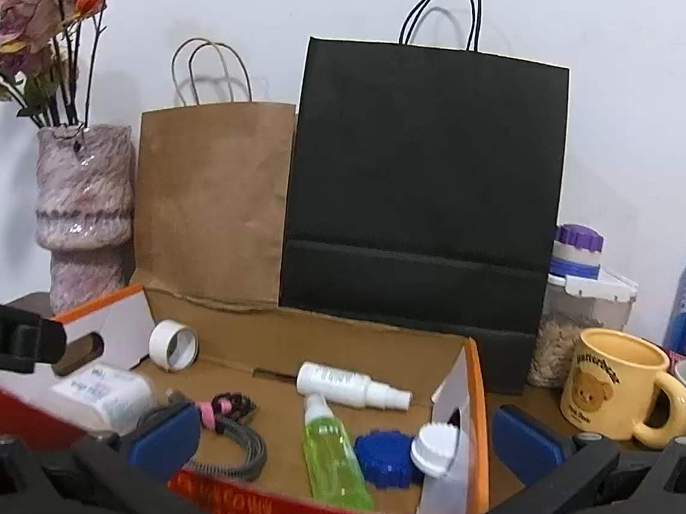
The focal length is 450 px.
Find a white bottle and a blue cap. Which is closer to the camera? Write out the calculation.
White bottle: at (344, 387), depth ≈ 37.1 cm
Blue cap: at (381, 452), depth ≈ 29.4 cm
Comparison: 29.4 < 37.1
Closer: blue cap
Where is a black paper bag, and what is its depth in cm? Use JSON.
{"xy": [425, 171], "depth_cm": 39.4}
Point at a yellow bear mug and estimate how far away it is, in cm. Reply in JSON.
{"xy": [616, 379], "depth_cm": 33.6}
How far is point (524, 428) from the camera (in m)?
0.113
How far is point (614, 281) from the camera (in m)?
0.421
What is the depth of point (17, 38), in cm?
30.4
